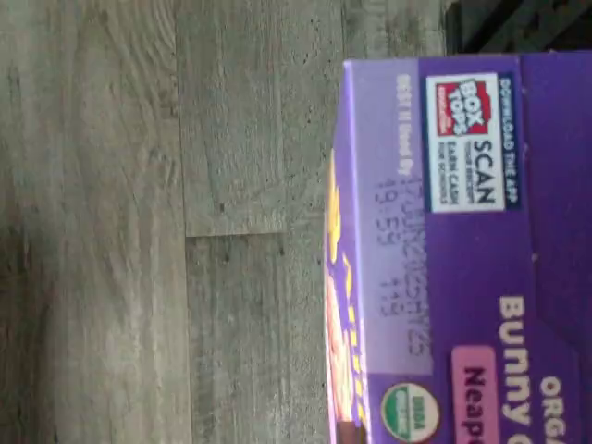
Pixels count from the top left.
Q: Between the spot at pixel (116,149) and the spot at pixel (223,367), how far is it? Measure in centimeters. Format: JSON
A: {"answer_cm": 20.2}
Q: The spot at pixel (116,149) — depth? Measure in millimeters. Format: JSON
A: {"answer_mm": 468}
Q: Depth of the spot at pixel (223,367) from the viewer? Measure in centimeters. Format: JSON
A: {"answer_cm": 46.0}
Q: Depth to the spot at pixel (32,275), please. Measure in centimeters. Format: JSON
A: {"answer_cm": 46.1}
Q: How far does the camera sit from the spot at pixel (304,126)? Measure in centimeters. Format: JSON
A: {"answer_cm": 47.1}
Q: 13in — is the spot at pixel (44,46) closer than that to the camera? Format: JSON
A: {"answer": false}
